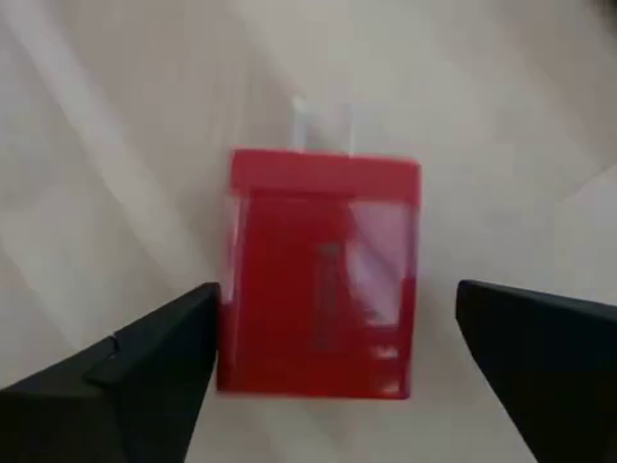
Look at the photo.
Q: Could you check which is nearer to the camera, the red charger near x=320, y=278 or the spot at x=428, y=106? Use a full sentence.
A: Weighing the red charger near x=320, y=278 against the spot at x=428, y=106 for camera distance, the nearer is the red charger near x=320, y=278.
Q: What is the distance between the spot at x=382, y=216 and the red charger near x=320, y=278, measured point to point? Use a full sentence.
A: A string stretched from the spot at x=382, y=216 to the red charger near x=320, y=278 would measure 0.8 in.
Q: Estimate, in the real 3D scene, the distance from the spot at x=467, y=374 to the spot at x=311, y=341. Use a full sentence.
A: The spot at x=467, y=374 and the spot at x=311, y=341 are 2.2 in apart.
